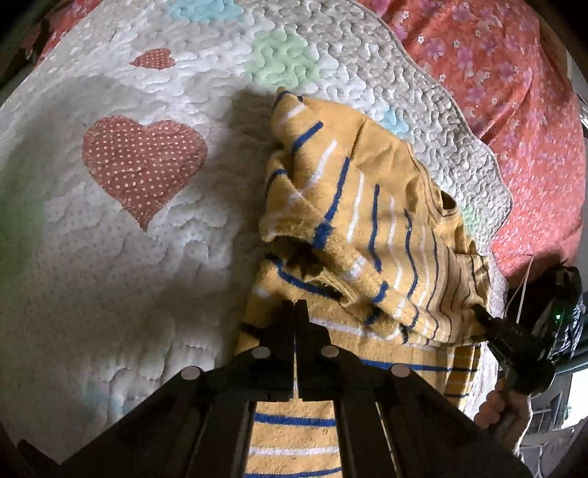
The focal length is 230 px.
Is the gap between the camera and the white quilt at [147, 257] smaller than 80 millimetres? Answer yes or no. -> No.
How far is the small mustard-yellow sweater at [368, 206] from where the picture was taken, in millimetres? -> About 163 millimetres.
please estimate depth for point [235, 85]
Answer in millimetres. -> About 178 millimetres.
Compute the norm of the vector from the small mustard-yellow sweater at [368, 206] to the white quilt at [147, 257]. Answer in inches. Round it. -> About 6 inches.
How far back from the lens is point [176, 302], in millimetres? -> About 100 millimetres.
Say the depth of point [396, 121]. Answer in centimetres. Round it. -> About 25 centimetres.
